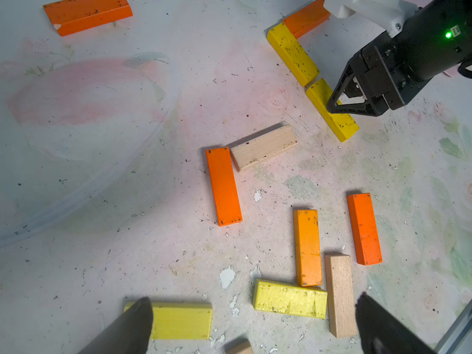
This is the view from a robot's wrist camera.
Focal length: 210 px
How far does the orange block seen at (82, 12) sit to either side of the jaws? Use a full sentence. Answer: Lining my fingers up with the orange block seen at (82, 12) takes a sideways move of 20.4 centimetres left.
How far does the yellow block seen at (282, 39) sit to either side of the jaws? Use a full sentence. Answer: Lining my fingers up with the yellow block seen at (282, 39) takes a sideways move of 3.9 centimetres right.
How far does the orange wooden plank seen at (368, 251) sit to either side of the jaws? Use a full sentence. Answer: Lining my fingers up with the orange wooden plank seen at (368, 251) takes a sideways move of 15.1 centimetres right.
How far must you still advance to be level with the orange wooden plank seen at (368, 251)? Use a full sentence. Answer: For the fingertips to be even with the orange wooden plank seen at (368, 251), the arm must advance 14.3 centimetres.
Report the distance the orange block seen at (82, 12) lies ahead of the fingertips along the gripper's heading. Use a full sentence. Answer: Along the gripper's pointing direction, the orange block seen at (82, 12) lies ahead of the fingertips by 24.2 centimetres.
How far past the fingertips, in the pointing direction, is the yellow block seen at (282, 39)? Use a full sentence. Answer: For the fingertips to be even with the yellow block seen at (282, 39), the arm must advance 28.6 centimetres.
Would you say the end effector should go up or down, in its camera view, to point directly at the yellow block seen at (282, 39)? Use a full sentence. Answer: For the fingers to point right at the yellow block seen at (282, 39), the wrist-cam view says move up.
Give the up/down error between the gripper's forward axis and the orange block seen at (82, 12), measured in the wrist camera view. Use a full sentence. Answer: In the gripper frame, the orange block seen at (82, 12)'s up/down displacement from the approach line is 14.2 centimetres up.
